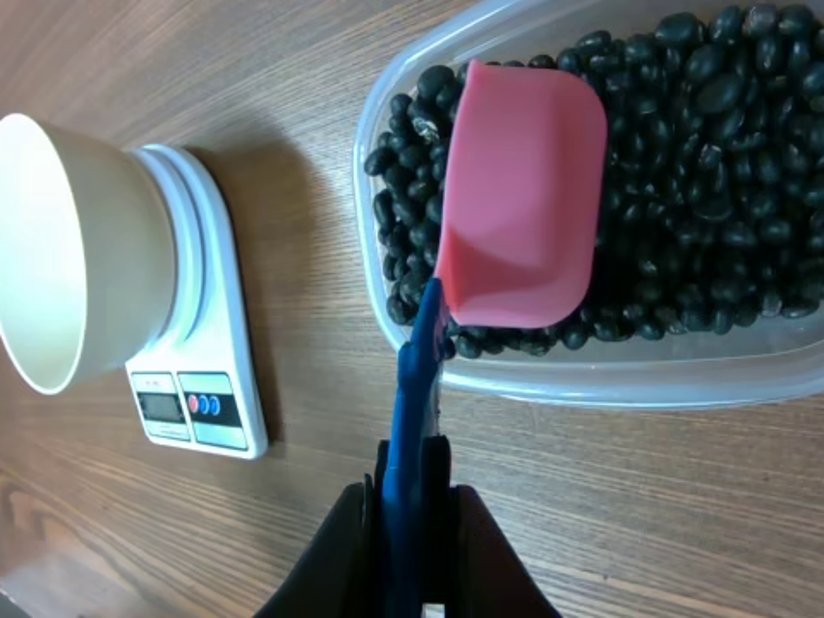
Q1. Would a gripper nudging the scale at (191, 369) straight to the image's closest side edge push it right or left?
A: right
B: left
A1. B

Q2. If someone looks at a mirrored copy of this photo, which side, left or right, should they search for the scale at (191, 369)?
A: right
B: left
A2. A

